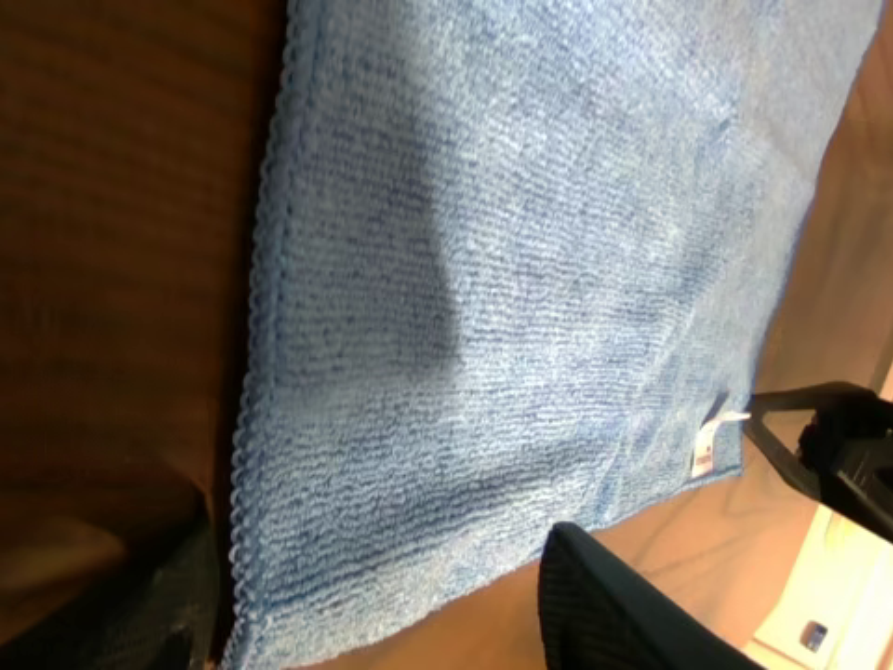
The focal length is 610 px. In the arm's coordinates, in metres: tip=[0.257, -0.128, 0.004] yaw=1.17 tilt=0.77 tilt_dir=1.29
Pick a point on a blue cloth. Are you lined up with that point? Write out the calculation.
Blue cloth: at (544, 157)
Spot straight below the gripper: (309, 508)
Offset right in the picture ≈ 0.066 m
Offset up in the picture ≈ 0.055 m
Picture right, in the arm's axes = (cos(yaw), sin(yaw)) = (cos(1.17), sin(1.17)) = (0.390, 0.921)
Picture up, in the arm's axes = (-sin(yaw), cos(yaw)) = (-0.921, 0.390)
Move = offset right × picture right + offset up × picture up = 0.066 × (0.390, 0.921) + 0.055 × (-0.921, 0.390) = (-0.025, 0.082) m
Target = tip + move = (0.257, -0.128) + (-0.025, 0.082) = (0.232, -0.046) m
Distance to move = √((-0.025)² + 0.082²) = 0.086 m
Lined up (within 0.02 m)? 0.086 ≥ 0.02, so no
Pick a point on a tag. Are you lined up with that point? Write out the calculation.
Tag: at (706, 440)
Spot straight below the gripper: (309, 508)
Offset right in the picture ≈ 0.232 m
Offset up in the picture ≈ -0.080 m, ignoring height (the point only appears above the landing spot because of the viewpoint)
Picture right, in the arm's axes = (cos(yaw), sin(yaw)) = (cos(1.17), sin(1.17)) = (0.390, 0.921)
Picture up, in the arm's axes = (-sin(yaw), cos(yaw)) = (-0.921, 0.390)
Move = offset right × picture right + offset up × picture up = 0.232 × (0.390, 0.921) + (-0.080) × (-0.921, 0.390) = (0.164, 0.182) m
Target = tip + move = (0.257, -0.128) + (0.164, 0.182) = (0.421, 0.054) m
Distance to move = √(0.164² + 0.182²) = 0.245 m
Lined up (within 0.02 m)? 0.245 ≥ 0.02, so no
